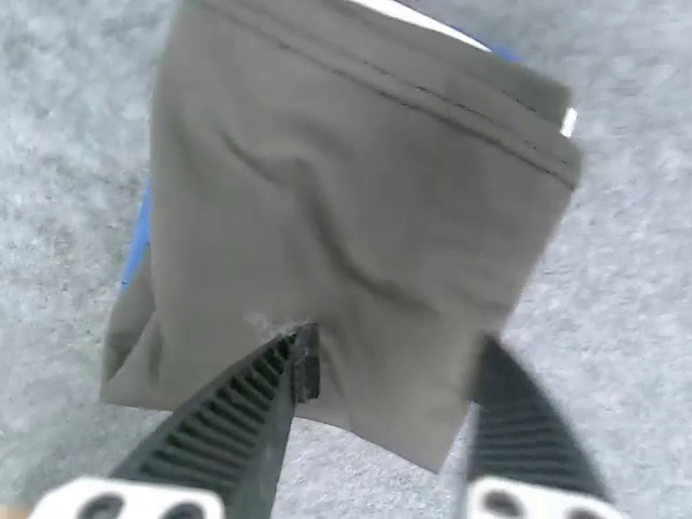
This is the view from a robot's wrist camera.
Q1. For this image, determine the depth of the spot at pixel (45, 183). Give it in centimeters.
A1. 22.5 centimeters, roughly.

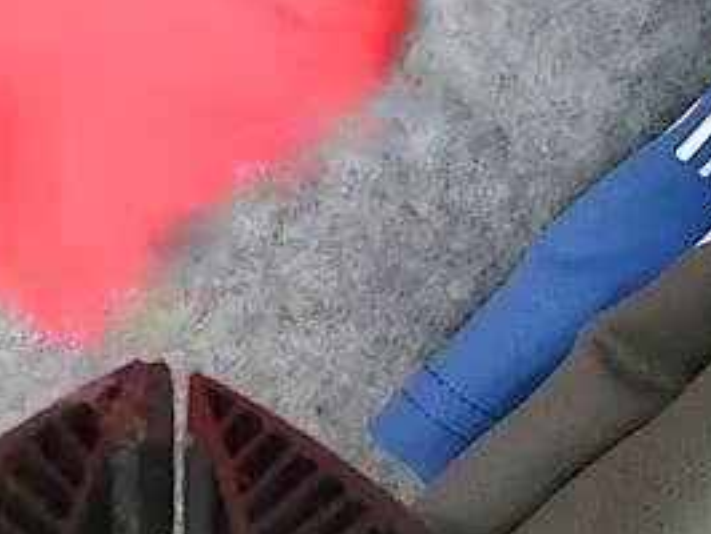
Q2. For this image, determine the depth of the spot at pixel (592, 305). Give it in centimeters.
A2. 21.7 centimeters, roughly.

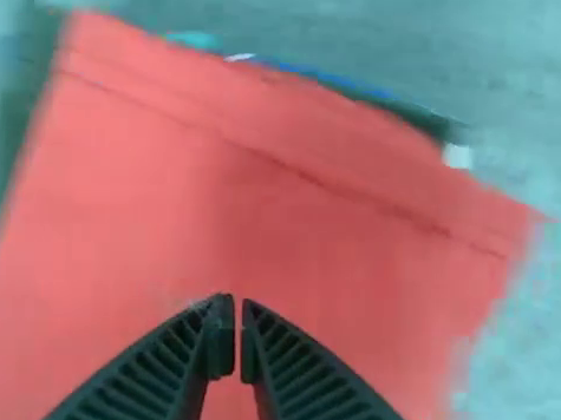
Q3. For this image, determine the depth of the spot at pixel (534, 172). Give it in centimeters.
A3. 27.0 centimeters, roughly.

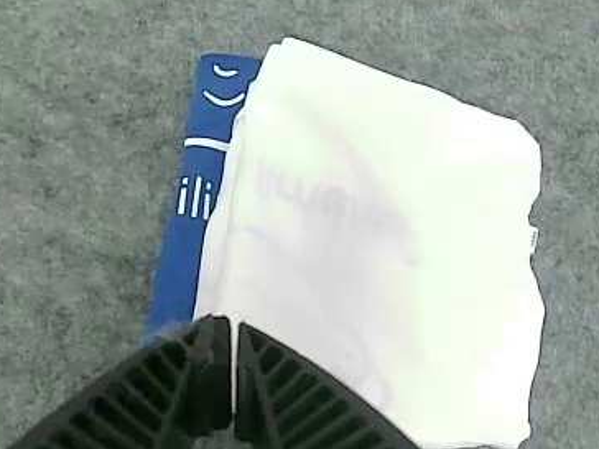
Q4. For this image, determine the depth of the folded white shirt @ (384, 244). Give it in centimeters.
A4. 31.8 centimeters, roughly.

